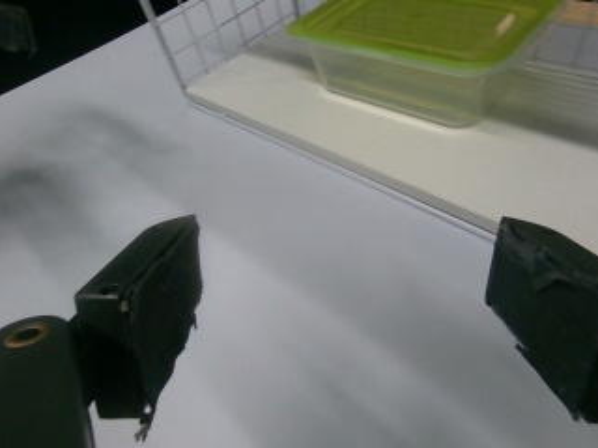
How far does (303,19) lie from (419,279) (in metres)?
0.201

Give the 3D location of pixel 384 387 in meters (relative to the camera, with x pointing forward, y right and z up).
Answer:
(0.174, 0.037, -0.070)

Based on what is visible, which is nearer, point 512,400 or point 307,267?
point 512,400

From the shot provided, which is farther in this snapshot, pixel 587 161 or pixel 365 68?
pixel 365 68

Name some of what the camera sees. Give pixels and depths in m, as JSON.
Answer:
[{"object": "smooth green lid", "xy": [417, 28], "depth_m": 0.262}]

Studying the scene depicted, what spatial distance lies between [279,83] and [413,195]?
165mm

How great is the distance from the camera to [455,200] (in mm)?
219

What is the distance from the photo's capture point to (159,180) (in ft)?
0.993

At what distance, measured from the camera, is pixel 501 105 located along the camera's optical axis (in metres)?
0.264

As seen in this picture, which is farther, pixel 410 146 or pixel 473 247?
pixel 410 146

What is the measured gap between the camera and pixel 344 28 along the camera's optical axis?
275mm

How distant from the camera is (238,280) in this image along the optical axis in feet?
0.745

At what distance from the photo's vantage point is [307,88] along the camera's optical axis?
0.324 metres

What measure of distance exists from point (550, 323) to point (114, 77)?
18.62 inches

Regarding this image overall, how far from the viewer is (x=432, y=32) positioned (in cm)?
25.5

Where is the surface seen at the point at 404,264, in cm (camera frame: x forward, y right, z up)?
(21.4, 5.6, -2.1)

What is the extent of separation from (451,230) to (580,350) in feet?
0.522

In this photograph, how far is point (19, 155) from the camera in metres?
0.366
